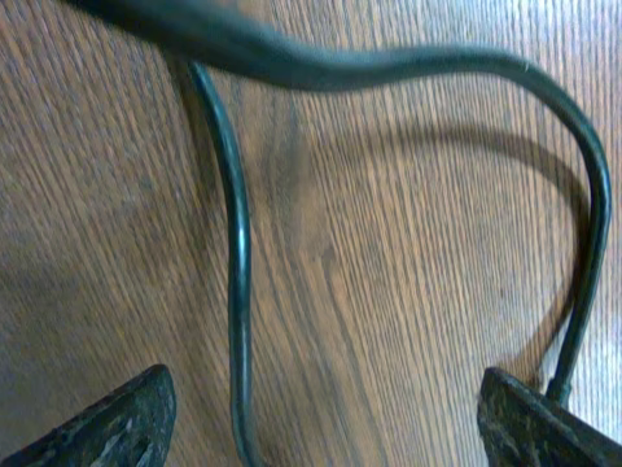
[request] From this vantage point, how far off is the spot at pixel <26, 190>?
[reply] about 12.6 cm
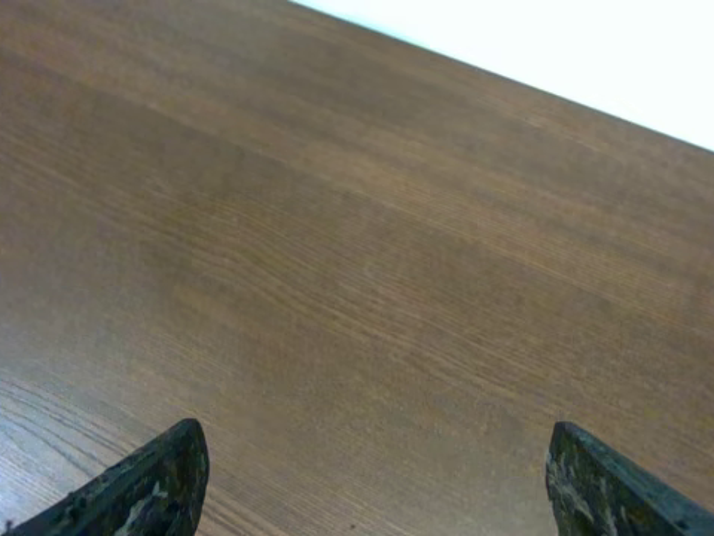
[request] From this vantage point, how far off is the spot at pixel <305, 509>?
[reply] about 32.1 cm
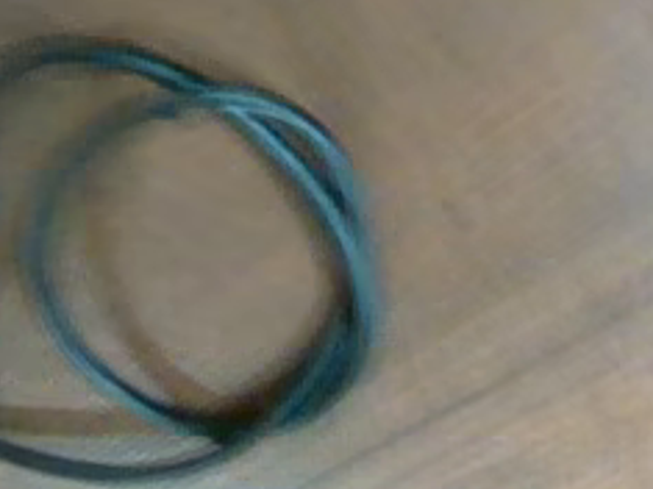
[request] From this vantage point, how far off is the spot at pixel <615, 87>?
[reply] about 18.9 cm
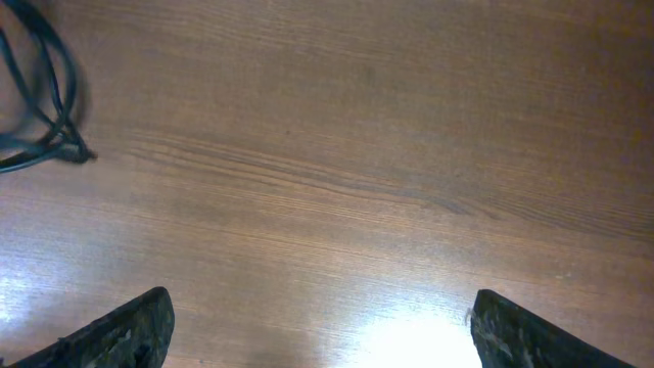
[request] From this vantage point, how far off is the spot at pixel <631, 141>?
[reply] about 44.4 cm
